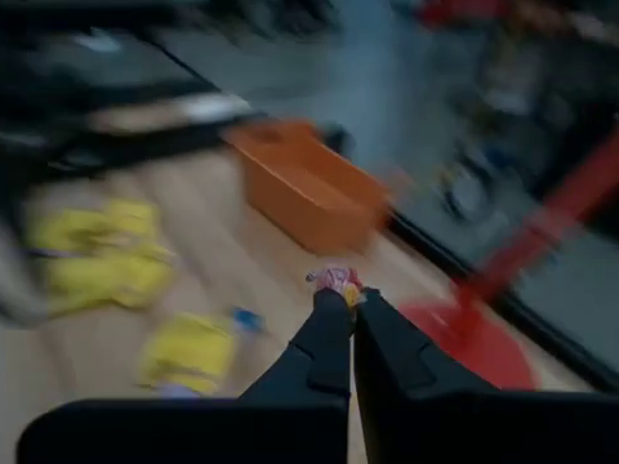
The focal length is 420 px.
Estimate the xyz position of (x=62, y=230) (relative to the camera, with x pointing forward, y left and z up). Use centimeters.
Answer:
(44.2, 26.6, 0.2)

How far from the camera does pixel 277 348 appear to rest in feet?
1.252

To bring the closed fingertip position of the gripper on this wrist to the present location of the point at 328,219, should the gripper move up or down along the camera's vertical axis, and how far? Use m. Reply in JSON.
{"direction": "up", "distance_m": 0.032}

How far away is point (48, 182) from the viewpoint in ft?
1.744

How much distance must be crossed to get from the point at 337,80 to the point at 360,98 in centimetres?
40.1

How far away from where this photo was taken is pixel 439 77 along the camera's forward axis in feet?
12.692

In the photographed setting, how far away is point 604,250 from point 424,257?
1994 millimetres

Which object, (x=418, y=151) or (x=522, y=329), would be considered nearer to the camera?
(x=522, y=329)

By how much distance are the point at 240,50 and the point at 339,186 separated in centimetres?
370.1

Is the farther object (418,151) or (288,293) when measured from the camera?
(418,151)

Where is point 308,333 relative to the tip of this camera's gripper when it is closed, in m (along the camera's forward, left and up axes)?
(-0.031, 0.008, 0.000)

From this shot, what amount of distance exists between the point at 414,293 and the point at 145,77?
2.984m

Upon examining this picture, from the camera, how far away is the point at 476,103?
323.3 cm

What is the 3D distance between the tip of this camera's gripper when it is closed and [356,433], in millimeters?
262

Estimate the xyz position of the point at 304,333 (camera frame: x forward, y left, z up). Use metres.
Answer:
(0.079, 0.001, -0.019)

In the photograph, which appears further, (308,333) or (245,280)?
(245,280)

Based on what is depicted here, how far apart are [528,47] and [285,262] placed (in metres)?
3.151

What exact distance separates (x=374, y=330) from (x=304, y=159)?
0.551 m

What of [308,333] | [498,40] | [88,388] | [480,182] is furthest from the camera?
[498,40]

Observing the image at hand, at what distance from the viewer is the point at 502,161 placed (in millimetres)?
2495

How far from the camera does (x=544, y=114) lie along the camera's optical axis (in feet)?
8.688

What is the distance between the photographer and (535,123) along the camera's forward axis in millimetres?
2712

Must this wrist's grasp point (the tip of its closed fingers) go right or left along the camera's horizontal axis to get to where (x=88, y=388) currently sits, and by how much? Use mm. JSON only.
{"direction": "left", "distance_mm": 184}

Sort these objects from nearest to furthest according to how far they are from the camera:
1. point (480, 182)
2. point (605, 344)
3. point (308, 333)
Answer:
1. point (308, 333)
2. point (605, 344)
3. point (480, 182)

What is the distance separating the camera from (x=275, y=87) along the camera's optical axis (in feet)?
10.565

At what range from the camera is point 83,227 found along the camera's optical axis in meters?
0.450

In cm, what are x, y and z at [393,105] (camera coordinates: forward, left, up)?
(322.8, -64.5, 97.2)
